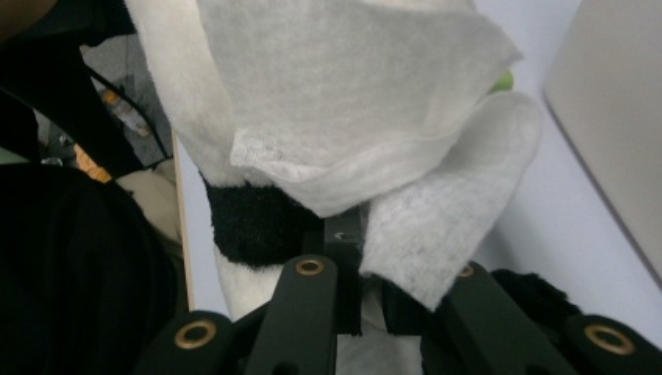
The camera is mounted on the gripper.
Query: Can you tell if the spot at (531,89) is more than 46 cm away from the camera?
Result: no
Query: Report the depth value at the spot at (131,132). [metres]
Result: 1.268 m
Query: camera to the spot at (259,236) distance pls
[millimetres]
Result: 113 mm
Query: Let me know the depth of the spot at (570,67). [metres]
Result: 0.230 m
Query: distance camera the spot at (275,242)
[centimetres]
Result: 11.3 cm
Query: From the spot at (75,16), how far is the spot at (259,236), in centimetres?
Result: 41.8 cm
